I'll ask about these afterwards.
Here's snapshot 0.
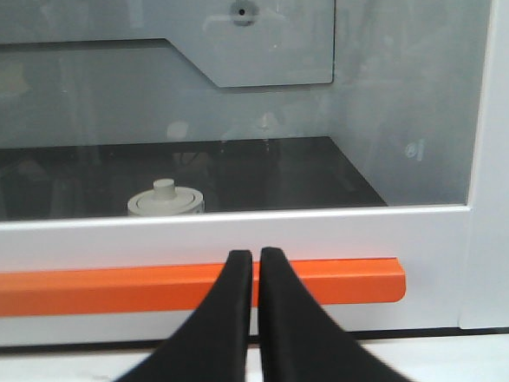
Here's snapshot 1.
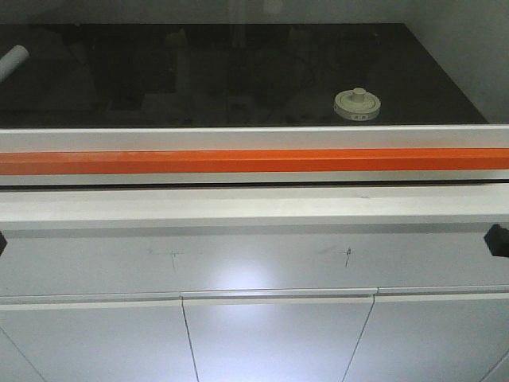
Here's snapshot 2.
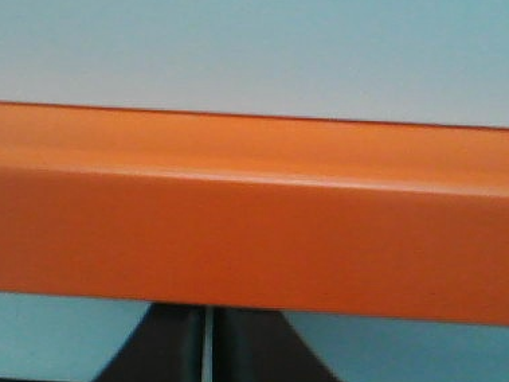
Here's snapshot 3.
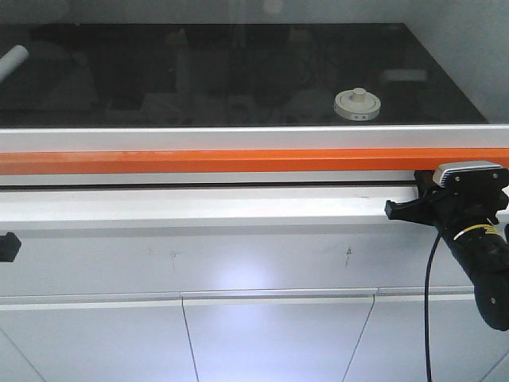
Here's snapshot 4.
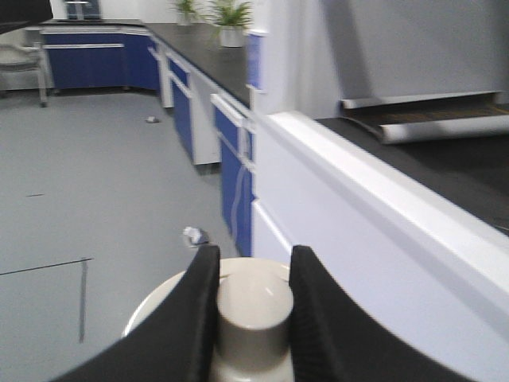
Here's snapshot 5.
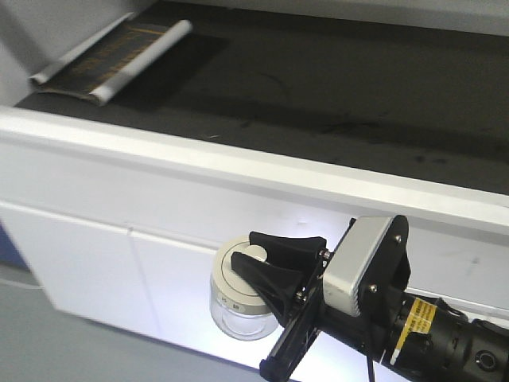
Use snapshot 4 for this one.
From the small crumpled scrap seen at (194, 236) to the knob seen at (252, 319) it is 176 cm.
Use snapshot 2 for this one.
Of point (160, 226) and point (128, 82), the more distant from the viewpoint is point (128, 82).
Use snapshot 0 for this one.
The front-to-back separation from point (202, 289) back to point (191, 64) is 66 cm.
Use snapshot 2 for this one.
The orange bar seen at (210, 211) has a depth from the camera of 10 cm.
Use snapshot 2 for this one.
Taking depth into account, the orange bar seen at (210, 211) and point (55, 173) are 3 cm apart.
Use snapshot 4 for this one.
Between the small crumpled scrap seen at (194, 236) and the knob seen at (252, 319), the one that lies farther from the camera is the small crumpled scrap.
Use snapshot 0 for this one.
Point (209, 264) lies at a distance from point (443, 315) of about 19 cm.
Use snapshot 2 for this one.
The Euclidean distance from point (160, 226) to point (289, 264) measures 2 cm.
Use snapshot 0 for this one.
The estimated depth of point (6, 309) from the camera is 32 cm.
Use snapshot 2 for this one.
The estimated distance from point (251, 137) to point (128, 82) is 3 cm.
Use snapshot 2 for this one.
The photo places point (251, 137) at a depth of 12 cm.
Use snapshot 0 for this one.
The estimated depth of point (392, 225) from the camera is 32 cm.
